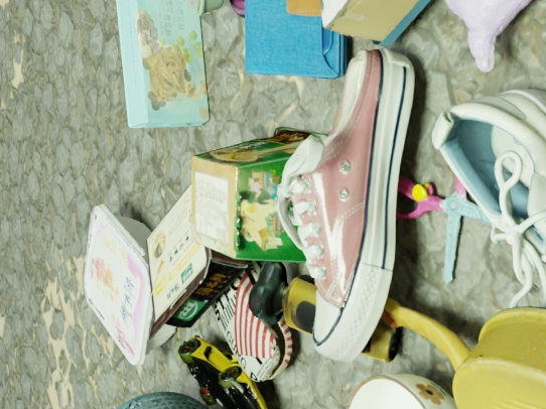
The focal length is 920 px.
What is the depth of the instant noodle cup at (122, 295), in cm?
109.8
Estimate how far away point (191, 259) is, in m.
0.870
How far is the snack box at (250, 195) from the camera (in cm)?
81.0
